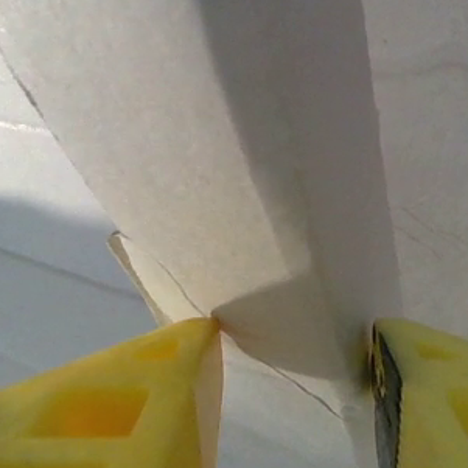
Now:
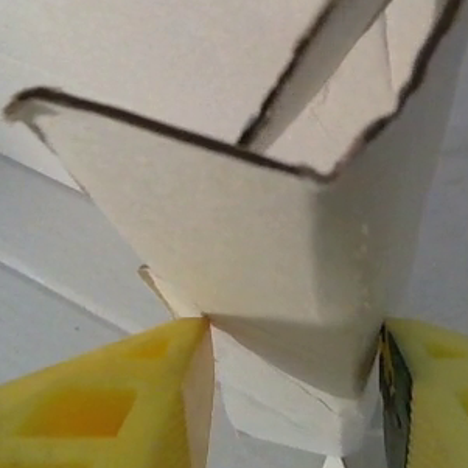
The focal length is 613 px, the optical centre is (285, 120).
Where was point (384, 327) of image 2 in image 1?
on the gripper
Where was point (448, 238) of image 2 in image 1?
[437, 137]
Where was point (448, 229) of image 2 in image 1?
[436, 130]
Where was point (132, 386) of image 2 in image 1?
on the gripper
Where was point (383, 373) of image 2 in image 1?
on the gripper
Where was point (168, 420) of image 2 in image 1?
on the gripper
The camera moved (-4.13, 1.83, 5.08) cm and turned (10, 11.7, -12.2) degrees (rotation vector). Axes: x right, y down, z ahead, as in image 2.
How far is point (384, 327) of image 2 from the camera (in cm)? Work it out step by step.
In image 1: it moves with the camera, so can't triangulate
Depth ≈ 8.8 cm
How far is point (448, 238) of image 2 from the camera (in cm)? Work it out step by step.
In image 1: (437, 137)
Lens distortion: small
With the camera's turn undone = (437, 137) rotated by (-10, -11.7, 12.2) degrees = (293, 262)
Shift in x = 293 − 448 = -155 px
Pixels from centre = 293 − 285 = 8 px
Depth = (focal length × move right − pixels from centre × move ahead) / shift = (613 × (-4.13) − 8 × 5.08) / (-155) = (-2531.69 − 40.64) / (-155) = -2572.33 / (-155) = 16.6 cm
